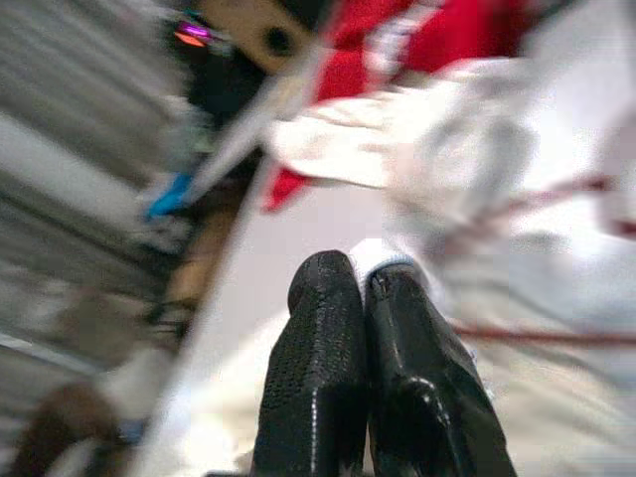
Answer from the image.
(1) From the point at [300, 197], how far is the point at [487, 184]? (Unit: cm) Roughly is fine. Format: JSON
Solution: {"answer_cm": 40}
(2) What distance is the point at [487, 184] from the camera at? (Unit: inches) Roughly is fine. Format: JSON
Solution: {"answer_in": 13}
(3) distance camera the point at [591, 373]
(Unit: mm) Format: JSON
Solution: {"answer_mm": 230}
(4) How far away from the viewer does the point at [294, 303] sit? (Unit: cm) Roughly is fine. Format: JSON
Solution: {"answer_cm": 8}
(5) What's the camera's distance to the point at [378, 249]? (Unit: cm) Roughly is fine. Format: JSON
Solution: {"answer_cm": 9}
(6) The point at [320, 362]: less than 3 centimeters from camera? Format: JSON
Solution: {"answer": false}
